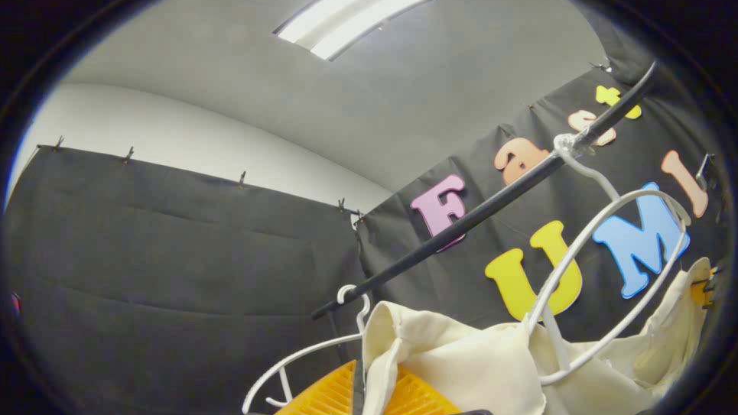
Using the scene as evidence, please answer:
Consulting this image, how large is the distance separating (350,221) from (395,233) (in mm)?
422

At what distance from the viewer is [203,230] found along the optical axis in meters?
0.79

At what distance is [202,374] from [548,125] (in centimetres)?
164.8

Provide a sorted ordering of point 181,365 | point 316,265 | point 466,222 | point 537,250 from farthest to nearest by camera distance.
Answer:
point 316,265, point 537,250, point 181,365, point 466,222

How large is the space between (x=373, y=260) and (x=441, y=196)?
512mm

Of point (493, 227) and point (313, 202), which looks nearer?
point (493, 227)

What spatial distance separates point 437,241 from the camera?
1.015 ft

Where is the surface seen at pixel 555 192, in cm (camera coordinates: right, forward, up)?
(70.3, 72.9, 8.8)

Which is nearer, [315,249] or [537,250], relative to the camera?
[537,250]

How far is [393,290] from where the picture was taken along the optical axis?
39.30 inches

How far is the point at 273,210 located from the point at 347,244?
461mm

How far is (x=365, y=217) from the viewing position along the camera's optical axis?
1519 millimetres

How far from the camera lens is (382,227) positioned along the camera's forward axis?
52.80 inches

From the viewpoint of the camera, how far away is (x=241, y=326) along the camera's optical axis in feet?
1.97

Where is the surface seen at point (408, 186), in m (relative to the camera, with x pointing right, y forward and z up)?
(0.223, 1.357, 0.134)

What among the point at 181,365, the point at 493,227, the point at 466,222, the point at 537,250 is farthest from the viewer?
the point at 493,227

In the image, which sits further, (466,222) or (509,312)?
(509,312)

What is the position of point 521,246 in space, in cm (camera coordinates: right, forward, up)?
(53.7, 72.6, -13.8)

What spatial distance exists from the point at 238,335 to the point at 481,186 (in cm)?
113.7

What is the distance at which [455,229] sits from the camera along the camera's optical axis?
29.4 centimetres

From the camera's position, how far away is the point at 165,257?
589 mm

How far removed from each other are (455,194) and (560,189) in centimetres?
49.1

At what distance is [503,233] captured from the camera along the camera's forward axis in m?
0.81
